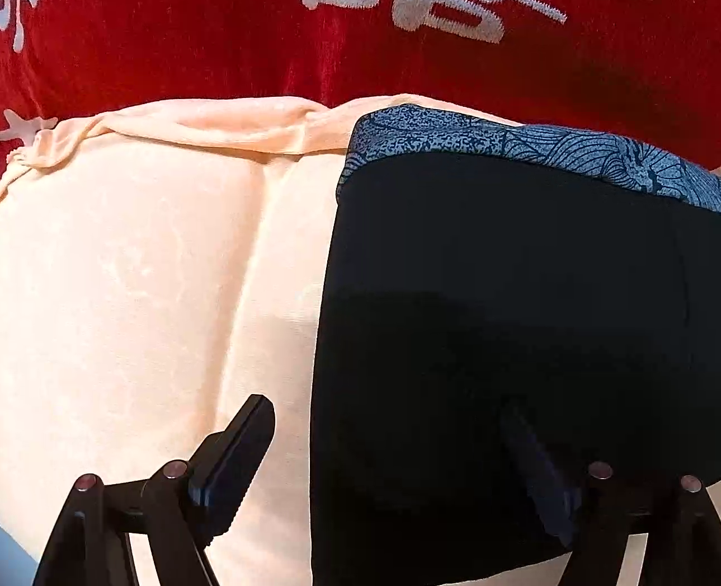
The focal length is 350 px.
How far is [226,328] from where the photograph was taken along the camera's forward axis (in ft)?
0.68

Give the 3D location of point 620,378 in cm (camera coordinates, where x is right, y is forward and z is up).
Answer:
(9.3, 9.5, -3.0)

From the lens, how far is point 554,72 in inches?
5.99

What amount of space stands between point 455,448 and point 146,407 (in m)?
0.19

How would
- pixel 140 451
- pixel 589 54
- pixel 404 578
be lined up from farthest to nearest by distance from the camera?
pixel 140 451 → pixel 589 54 → pixel 404 578

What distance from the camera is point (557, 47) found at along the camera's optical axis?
134mm

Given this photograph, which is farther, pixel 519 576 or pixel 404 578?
pixel 519 576

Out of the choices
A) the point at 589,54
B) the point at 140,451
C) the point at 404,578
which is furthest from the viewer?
the point at 140,451

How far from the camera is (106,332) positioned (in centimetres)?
18.9

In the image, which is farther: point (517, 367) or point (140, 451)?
point (140, 451)

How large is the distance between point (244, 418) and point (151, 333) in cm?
14.6

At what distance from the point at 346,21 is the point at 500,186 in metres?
0.14

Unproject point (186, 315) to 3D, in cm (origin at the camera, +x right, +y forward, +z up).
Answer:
(-11.2, 20.0, -1.3)

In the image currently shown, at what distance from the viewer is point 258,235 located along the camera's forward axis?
220 mm

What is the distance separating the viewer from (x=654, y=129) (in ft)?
0.50

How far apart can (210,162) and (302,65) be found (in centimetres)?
9.8

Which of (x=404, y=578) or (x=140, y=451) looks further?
(x=140, y=451)

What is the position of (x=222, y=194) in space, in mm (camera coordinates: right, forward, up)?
(-99, 226, 71)

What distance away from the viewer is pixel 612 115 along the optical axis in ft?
0.53

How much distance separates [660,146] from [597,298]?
18.5 centimetres

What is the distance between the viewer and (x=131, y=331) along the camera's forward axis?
0.628 feet

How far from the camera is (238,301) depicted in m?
0.21

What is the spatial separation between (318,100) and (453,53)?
0.335ft
